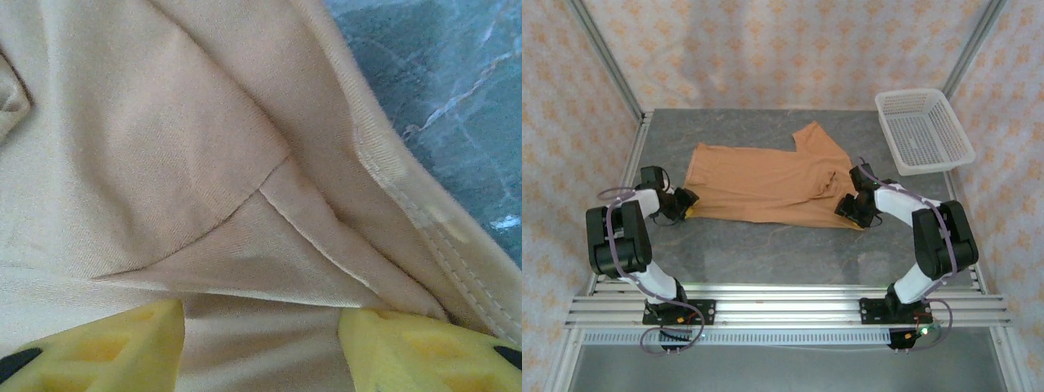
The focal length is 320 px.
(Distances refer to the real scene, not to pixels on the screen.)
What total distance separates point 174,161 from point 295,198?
0.107 ft

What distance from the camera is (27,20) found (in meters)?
0.085

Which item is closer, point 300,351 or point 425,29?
point 425,29

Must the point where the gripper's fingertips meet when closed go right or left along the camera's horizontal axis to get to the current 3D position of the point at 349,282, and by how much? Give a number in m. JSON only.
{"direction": "right", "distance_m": 0.021}

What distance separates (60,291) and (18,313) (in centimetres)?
2.5

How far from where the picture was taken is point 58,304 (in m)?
0.097

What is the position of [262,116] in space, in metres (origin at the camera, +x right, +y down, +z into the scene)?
(0.000, -0.018, 0.076)

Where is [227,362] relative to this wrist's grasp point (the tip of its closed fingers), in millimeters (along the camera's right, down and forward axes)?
(-12, 16, 3)

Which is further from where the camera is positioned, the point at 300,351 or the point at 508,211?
the point at 300,351

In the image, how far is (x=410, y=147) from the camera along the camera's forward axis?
0.233 ft

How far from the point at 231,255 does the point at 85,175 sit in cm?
4.5

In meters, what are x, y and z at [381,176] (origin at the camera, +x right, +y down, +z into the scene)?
(0.027, -0.004, 0.072)

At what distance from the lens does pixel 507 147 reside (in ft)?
0.218

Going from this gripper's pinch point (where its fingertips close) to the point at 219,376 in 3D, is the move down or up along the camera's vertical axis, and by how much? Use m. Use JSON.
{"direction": "down", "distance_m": 0.021}

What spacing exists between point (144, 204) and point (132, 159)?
0.012 meters

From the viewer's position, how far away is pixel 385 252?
0.080m

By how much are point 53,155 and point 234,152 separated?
5.3 centimetres

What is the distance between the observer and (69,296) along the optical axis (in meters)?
0.095

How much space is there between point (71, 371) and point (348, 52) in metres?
0.082

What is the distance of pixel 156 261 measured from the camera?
0.088 m

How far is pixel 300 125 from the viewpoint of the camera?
0.245 ft

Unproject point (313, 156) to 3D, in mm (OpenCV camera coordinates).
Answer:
(12, -9, 78)

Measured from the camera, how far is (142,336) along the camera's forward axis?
0.069 m

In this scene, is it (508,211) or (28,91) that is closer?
(508,211)

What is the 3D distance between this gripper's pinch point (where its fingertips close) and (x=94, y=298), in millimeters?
51
